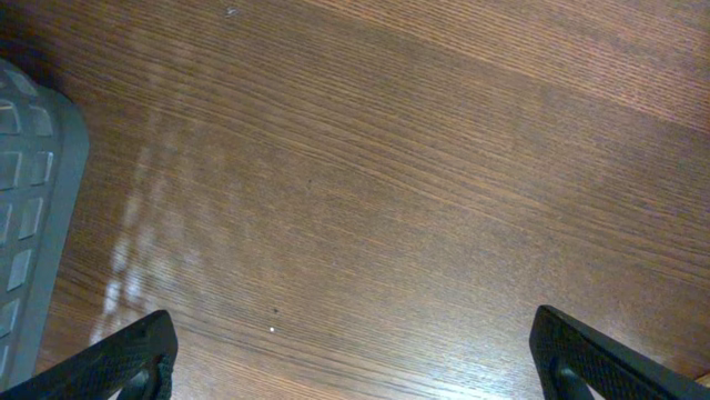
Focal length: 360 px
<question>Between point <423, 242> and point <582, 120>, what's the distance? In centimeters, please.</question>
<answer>14.5 centimeters.</answer>
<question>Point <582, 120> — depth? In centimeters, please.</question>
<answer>25.8 centimeters.</answer>
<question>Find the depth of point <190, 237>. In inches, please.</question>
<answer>11.1 inches.</answer>
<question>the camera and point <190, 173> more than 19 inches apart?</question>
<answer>No.</answer>
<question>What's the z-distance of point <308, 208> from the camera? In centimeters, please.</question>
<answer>27.5 centimeters.</answer>
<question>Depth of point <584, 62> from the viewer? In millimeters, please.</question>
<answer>254 millimeters.</answer>
